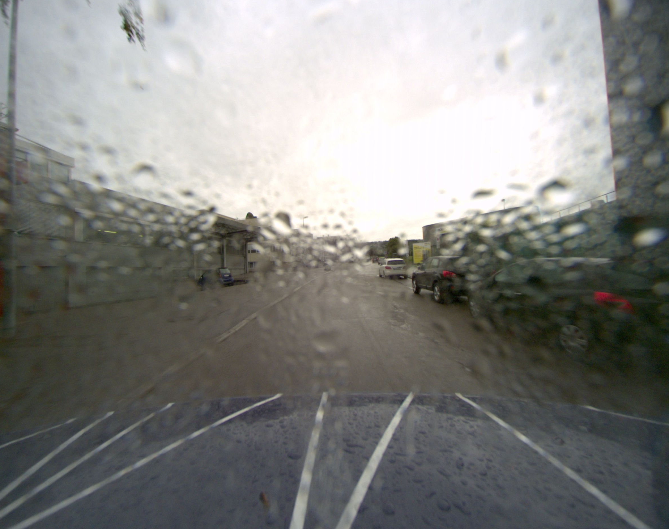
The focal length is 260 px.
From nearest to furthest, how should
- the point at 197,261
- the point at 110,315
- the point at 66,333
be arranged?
the point at 66,333 < the point at 110,315 < the point at 197,261

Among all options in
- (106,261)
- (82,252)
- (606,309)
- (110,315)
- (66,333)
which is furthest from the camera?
(106,261)

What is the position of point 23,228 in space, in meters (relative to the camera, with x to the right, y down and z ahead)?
(-16.67, -1.94, 13.21)

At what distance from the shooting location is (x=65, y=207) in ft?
49.3

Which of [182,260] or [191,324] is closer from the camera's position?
[191,324]

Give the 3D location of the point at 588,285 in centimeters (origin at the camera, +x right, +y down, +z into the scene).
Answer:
(357, 30, 377)

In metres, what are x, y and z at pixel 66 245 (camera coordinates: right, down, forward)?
(-16.21, -1.12, 15.00)

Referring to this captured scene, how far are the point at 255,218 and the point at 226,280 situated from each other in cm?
3065

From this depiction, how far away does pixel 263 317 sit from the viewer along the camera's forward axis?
7.85m

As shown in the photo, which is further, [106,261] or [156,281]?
[156,281]

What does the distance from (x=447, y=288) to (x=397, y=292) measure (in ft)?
13.6

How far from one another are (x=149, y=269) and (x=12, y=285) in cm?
811

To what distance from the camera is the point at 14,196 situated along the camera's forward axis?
12.7m

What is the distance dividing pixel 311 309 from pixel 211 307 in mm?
3701

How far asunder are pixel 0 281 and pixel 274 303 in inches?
546

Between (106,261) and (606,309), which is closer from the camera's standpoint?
(606,309)

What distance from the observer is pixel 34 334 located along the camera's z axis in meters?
6.00

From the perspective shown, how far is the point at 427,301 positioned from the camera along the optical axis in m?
9.67

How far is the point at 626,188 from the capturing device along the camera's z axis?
389 inches

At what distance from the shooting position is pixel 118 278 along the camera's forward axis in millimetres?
18095

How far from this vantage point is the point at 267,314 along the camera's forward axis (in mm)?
8245

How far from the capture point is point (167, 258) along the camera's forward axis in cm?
2177

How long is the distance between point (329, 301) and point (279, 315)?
2469 mm
